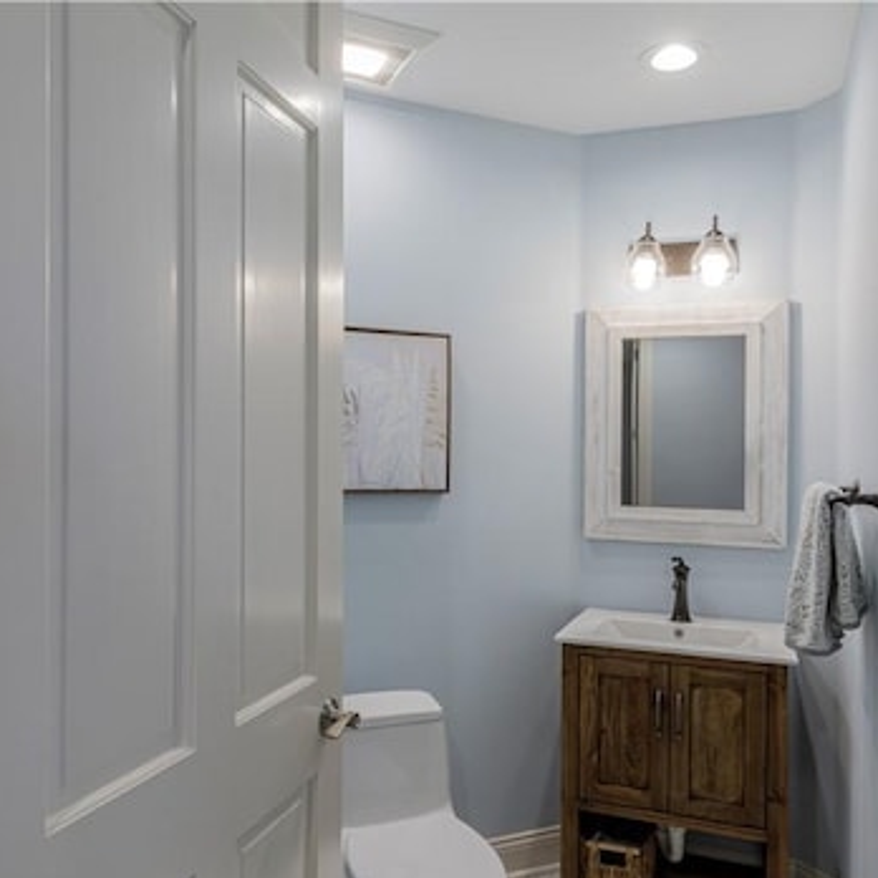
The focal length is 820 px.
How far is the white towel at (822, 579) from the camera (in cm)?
162.1
